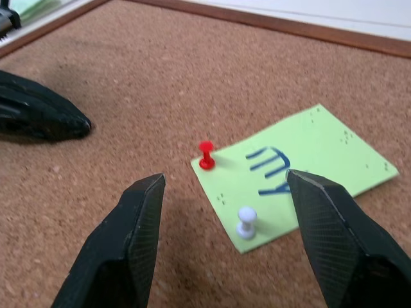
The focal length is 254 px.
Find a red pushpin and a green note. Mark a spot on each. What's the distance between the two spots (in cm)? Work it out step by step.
Red pushpin: pixel (205, 155), depth ≈ 11.8 cm
Green note: pixel (297, 166), depth ≈ 11.8 cm
Offset in the image plane ≈ 4.3 cm
Depth offset = 11.8 - 11.8 = 0.0 cm
Straight-line distance = √(offset in the image plane² + depth offset²) = √(4.3² + 0.0²) = 4.3 cm
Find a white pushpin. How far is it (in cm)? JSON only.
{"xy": [247, 221], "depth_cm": 9.3}
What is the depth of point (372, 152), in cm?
11.8
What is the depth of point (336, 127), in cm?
13.1
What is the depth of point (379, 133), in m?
0.126
